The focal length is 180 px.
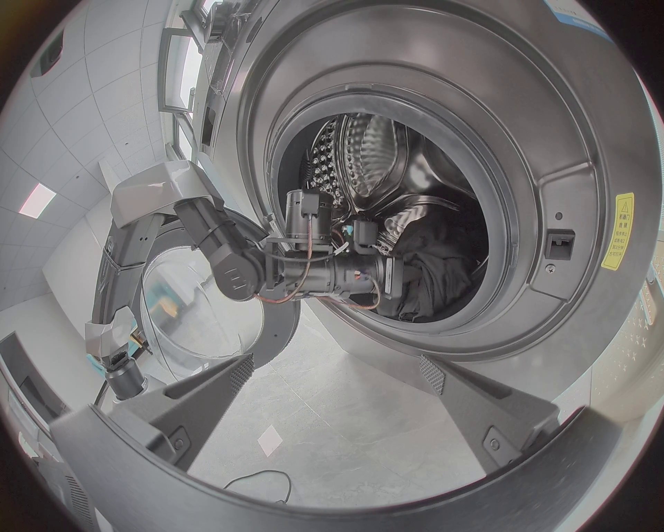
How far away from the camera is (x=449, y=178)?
1.026 ft

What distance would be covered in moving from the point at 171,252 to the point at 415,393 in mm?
680

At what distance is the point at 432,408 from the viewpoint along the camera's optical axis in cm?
34.8

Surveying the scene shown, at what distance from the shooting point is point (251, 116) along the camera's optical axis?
173 millimetres

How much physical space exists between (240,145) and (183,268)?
0.257 meters

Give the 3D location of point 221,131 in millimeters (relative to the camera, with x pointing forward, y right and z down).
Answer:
(220, -181, -218)

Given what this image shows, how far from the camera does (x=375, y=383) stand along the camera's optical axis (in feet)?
1.594

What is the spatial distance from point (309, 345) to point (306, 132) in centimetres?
77.8

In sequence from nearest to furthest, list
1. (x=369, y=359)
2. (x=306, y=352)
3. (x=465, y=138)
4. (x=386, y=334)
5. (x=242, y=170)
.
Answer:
(x=465, y=138) < (x=242, y=170) < (x=386, y=334) < (x=369, y=359) < (x=306, y=352)

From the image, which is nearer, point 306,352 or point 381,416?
point 381,416

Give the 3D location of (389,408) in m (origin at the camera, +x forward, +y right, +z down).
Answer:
(0.403, 0.156, 0.396)

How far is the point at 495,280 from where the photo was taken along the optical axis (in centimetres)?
11.9

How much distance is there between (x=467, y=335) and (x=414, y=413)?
35.3 cm

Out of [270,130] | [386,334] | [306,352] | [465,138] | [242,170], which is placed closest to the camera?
[465,138]

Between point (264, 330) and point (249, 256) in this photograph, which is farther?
point (264, 330)

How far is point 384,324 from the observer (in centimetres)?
30.0

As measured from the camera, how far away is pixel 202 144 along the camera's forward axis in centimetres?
27.8

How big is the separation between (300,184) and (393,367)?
18.48 inches

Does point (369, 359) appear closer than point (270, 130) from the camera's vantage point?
No

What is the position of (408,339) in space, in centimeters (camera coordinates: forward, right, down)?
(29.1, 13.4, 13.2)

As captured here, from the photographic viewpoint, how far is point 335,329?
50.5cm

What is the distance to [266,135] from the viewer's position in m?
0.187

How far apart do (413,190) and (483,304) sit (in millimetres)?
333
